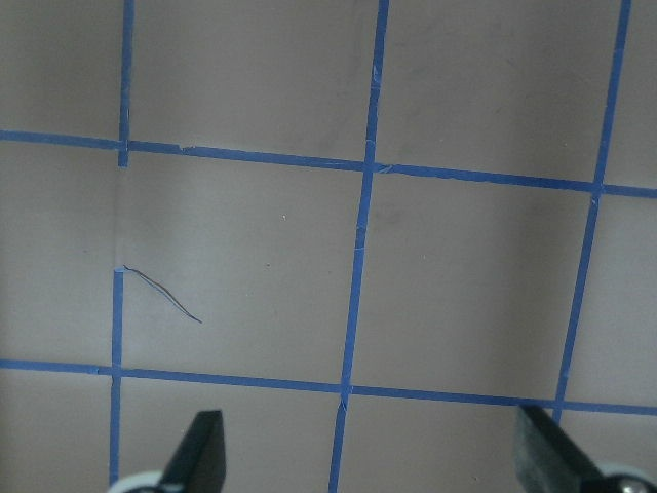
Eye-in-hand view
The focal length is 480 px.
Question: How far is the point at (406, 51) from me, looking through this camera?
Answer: 46.8 cm

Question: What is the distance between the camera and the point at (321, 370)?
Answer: 51.7 cm

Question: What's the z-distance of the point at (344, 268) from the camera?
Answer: 50.0 cm

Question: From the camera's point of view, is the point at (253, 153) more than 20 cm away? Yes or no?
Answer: yes

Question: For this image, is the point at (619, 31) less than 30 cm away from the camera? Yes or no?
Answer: no

